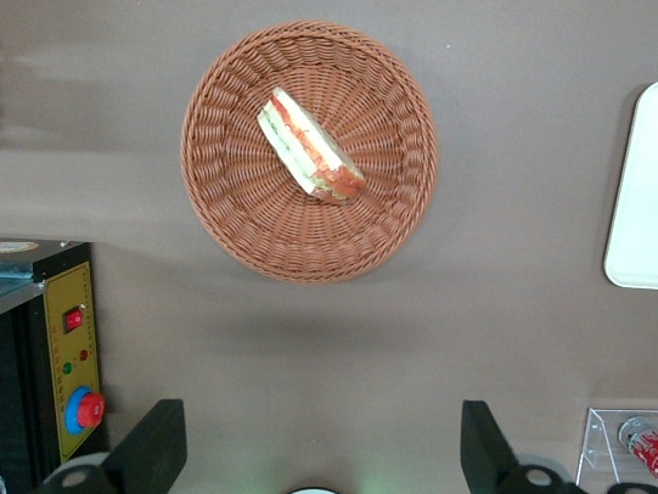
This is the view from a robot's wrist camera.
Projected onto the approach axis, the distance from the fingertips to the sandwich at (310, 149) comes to 34.3 cm.
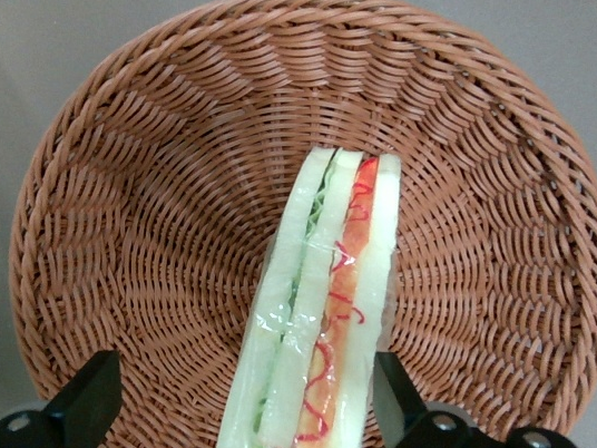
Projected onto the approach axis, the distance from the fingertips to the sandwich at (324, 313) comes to 0.6 cm.
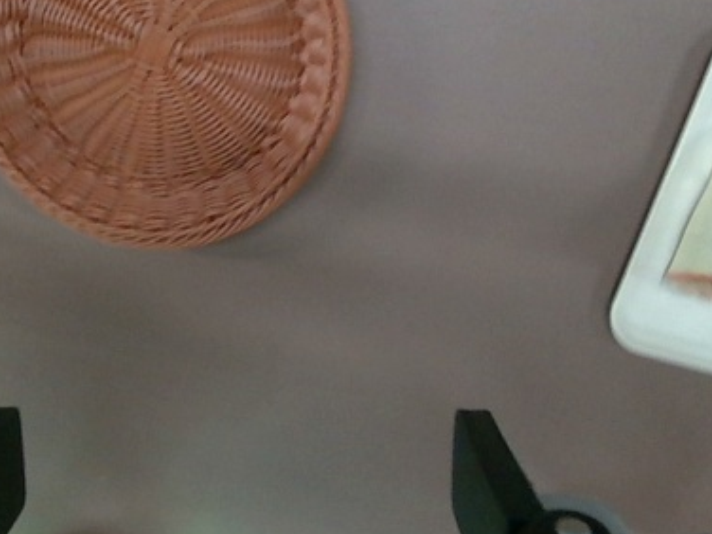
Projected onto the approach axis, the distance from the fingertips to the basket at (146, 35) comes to 41.4 cm.
